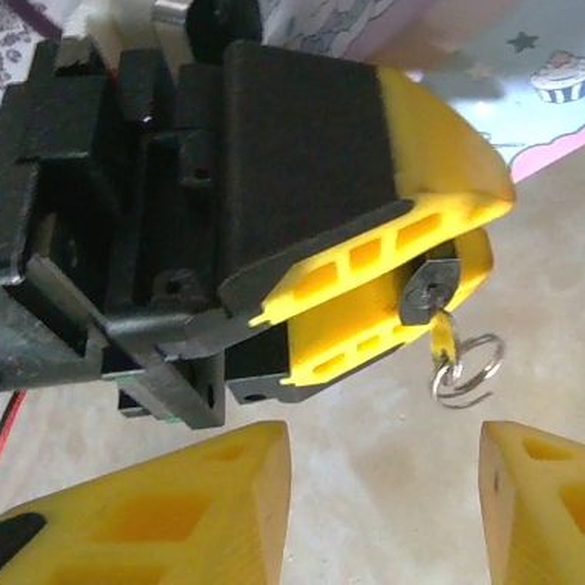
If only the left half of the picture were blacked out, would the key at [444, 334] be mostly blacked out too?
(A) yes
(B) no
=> B
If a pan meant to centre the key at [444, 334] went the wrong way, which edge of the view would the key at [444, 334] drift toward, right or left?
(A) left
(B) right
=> B
